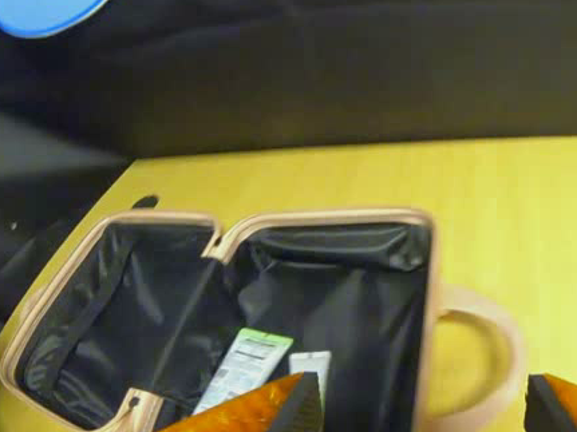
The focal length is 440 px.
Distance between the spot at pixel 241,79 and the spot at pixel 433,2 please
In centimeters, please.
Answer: 26.6cm
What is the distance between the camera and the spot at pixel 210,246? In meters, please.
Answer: 0.458m
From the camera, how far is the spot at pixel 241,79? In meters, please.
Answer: 0.535m
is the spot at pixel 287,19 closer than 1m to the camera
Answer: yes
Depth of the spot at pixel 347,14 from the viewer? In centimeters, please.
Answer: 41.3cm
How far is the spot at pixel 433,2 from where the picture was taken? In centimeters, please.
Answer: 37.2cm
